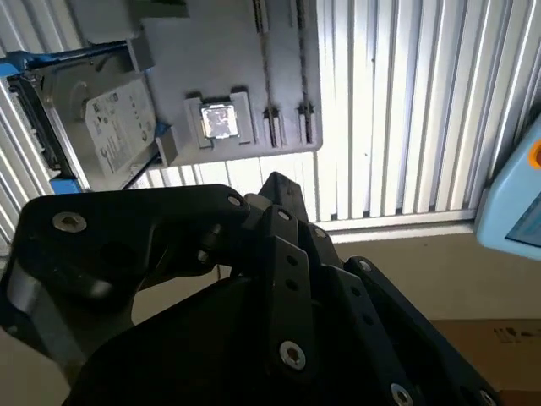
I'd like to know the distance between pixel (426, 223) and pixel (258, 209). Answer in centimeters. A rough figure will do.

36 centimeters

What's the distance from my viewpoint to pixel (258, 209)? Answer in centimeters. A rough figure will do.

12 centimeters

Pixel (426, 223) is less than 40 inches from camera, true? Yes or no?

yes

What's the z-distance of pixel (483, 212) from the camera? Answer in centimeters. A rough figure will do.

38 centimeters

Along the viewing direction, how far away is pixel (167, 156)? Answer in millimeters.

340 millimeters

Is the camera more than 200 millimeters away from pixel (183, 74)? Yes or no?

yes

